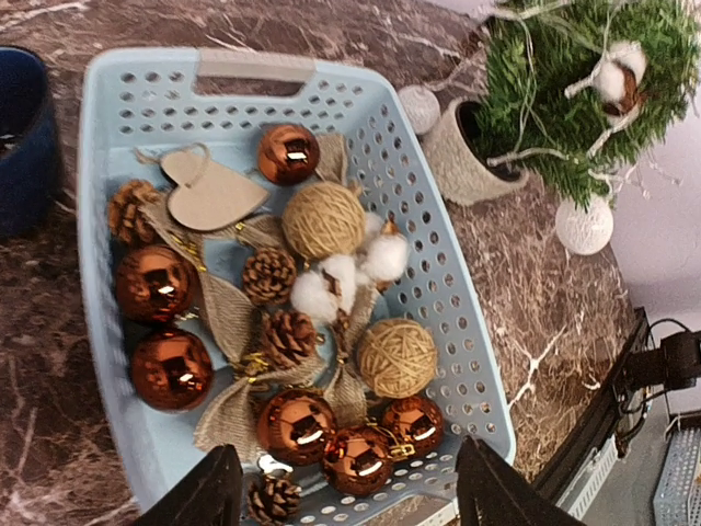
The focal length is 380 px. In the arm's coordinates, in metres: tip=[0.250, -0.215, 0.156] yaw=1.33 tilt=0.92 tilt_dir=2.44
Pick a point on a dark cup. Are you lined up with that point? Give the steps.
Dark cup: pixel (30, 153)
Spot straight below the gripper: (239, 432)
Error right in the picture ≈ -0.134 m
Error up in the picture ≈ 0.117 m
Picture right, in the arm's axes = (cos(yaw), sin(yaw)) = (cos(1.33), sin(1.33)) = (0.238, 0.971)
Picture up, in the arm's axes = (-sin(yaw), cos(yaw)) = (-0.971, 0.238)
Move = error right × picture right + error up × picture up = -0.134 × (0.238, 0.971) + 0.117 × (-0.971, 0.238) = (-0.145, -0.102) m
New position = tip + move = (0.250, -0.215) + (-0.145, -0.102) = (0.105, -0.317) m
Distance to move = √((-0.145)² + (-0.102)²) = 0.177 m
Lined up (within 0.02 m)? 0.177 ≥ 0.02, so no
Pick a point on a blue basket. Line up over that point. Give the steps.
Blue basket: pixel (142, 103)
Spot straight below the gripper: (239, 432)
Error right in the picture ≈ -0.088 m
Error up in the picture ≈ 0.184 m
Picture right, in the arm's axes = (cos(yaw), sin(yaw)) = (cos(1.33), sin(1.33)) = (0.238, 0.971)
Picture up, in the arm's axes = (-sin(yaw), cos(yaw)) = (-0.971, 0.238)
Move = error right × picture right + error up × picture up = -0.088 × (0.238, 0.971) + 0.184 × (-0.971, 0.238) = (-0.200, -0.042) m
New position = tip + move = (0.250, -0.215) + (-0.200, -0.042) = (0.050, -0.257) m
Distance to move = √((-0.200)² + (-0.042)²) = 0.204 m
Already lined up (within 0.02 m)? 0.204 ≥ 0.02, so no
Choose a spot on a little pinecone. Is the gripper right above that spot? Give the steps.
Little pinecone: pixel (271, 271)
Spot straight below the gripper: (239, 432)
Error right in the picture ≈ 0.012 m
Error up in the picture ≈ 0.095 m
Picture right, in the arm's axes = (cos(yaw), sin(yaw)) = (cos(1.33), sin(1.33)) = (0.238, 0.971)
Picture up, in the arm's axes = (-sin(yaw), cos(yaw)) = (-0.971, 0.238)
Move = error right × picture right + error up × picture up = 0.012 × (0.238, 0.971) + 0.095 × (-0.971, 0.238) = (-0.089, 0.034) m
New position = tip + move = (0.250, -0.215) + (-0.089, 0.034) = (0.161, -0.181) m
Distance to move = √((-0.089)² + 0.034²) = 0.095 m
Lined up (within 0.02 m)? 0.095 ≥ 0.02, so no
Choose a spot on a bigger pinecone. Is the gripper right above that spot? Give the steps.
Bigger pinecone: pixel (288, 340)
Spot straight below the gripper: (239, 432)
Error right in the picture ≈ 0.022 m
Error up in the picture ≈ 0.053 m
Picture right, in the arm's axes = (cos(yaw), sin(yaw)) = (cos(1.33), sin(1.33)) = (0.238, 0.971)
Picture up, in the arm's axes = (-sin(yaw), cos(yaw)) = (-0.971, 0.238)
Move = error right × picture right + error up × picture up = 0.022 × (0.238, 0.971) + 0.053 × (-0.971, 0.238) = (-0.046, 0.034) m
New position = tip + move = (0.250, -0.215) + (-0.046, 0.034) = (0.204, -0.181) m
Distance to move = √((-0.046)² + 0.034²) = 0.057 m
Lined up (within 0.02 m)? 0.057 ≥ 0.02, so no
